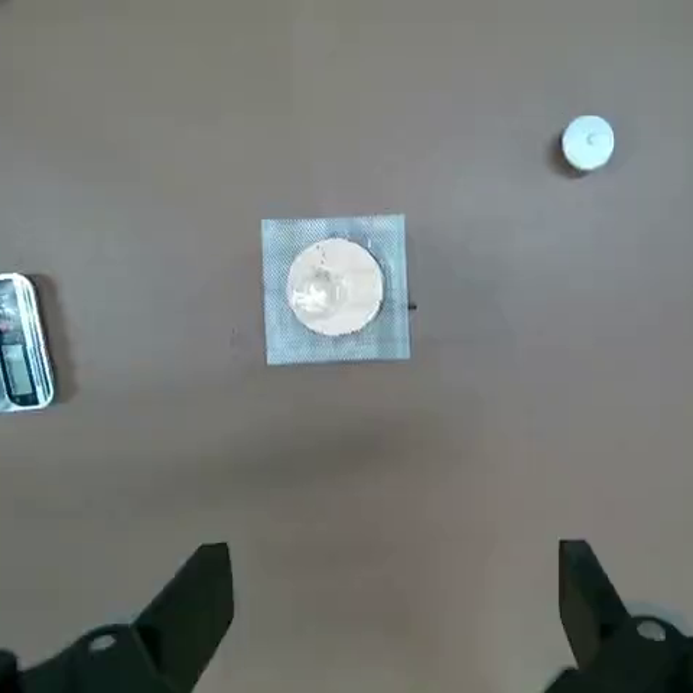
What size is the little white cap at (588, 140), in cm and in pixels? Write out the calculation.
Real size ≈ 5.3 cm
Opposite edges: (588, 116), (588, 171)
Apparent size = 171 − 116 = 55 px
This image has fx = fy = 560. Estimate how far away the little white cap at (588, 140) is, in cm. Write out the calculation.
Depth = focal length × real size / apparent size = 560 × 5.3 / 55 = 54.0 cm
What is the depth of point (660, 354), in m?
0.614
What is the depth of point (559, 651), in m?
0.658
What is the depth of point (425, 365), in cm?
62.0
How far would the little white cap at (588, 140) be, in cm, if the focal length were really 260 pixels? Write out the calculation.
Depth = focal length × real size / apparent size = 260 × 5.3 / 55 = 25.1 cm
